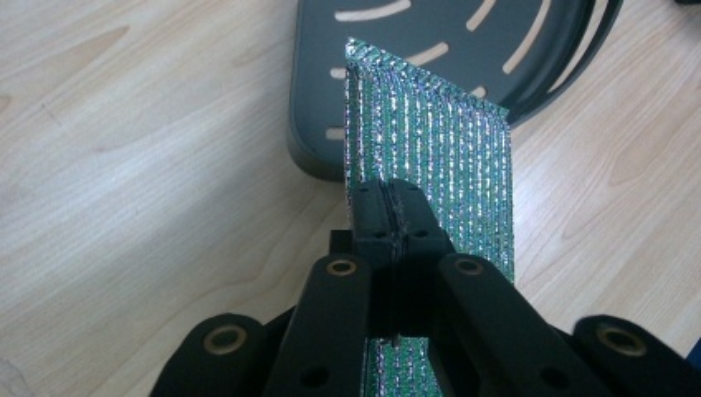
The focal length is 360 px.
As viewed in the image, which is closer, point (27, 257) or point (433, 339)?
point (433, 339)

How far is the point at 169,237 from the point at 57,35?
131mm

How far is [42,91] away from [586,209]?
1.138 ft

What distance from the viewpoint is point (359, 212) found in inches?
3.66

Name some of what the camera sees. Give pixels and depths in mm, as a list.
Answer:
- slotted tray (528, 50): 259 mm

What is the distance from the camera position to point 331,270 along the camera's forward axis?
0.241ft

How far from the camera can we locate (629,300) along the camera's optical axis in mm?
249

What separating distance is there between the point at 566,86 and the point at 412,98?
12.6 cm

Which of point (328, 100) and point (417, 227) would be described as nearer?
point (417, 227)

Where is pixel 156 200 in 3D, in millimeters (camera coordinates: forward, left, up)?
(199, 108, -1)

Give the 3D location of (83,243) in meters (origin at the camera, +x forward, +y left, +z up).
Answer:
(0.189, 0.142, -0.024)

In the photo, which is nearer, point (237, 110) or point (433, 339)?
point (433, 339)

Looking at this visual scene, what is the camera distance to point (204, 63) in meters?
0.214

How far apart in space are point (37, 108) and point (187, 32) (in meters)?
0.091

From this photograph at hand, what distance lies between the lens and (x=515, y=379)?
0.047 meters

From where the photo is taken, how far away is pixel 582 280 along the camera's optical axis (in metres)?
0.244

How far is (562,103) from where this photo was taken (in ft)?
0.854

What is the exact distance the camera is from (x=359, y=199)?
10.0 cm
